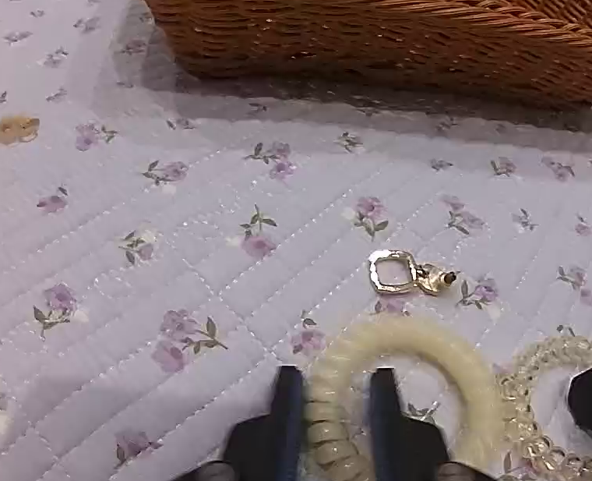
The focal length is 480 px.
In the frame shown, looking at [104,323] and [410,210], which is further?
[410,210]

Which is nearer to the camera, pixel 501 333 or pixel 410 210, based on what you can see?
pixel 501 333

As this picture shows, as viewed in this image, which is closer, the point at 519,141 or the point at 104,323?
the point at 104,323

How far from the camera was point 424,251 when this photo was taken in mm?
157

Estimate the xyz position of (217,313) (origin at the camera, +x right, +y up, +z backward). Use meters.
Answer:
(-0.022, -0.020, -0.130)

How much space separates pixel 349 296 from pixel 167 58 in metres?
0.143

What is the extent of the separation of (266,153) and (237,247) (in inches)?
1.75

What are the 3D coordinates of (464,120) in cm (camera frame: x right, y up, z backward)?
(8.0, 5.8, -21.6)

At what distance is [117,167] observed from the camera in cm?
15.9

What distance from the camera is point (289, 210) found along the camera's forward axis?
0.521 feet

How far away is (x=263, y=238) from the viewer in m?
0.149

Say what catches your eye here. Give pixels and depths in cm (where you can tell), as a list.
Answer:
- cream coiled hair tie (404, 365)
- quilt (38, 271): 12.7 cm

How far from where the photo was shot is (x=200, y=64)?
0.199 metres

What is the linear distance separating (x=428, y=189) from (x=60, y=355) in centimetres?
13.9

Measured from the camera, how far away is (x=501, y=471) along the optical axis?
109mm

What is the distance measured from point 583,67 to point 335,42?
12.6cm

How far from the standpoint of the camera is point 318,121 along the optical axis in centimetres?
19.3

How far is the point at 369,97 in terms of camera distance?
0.212m
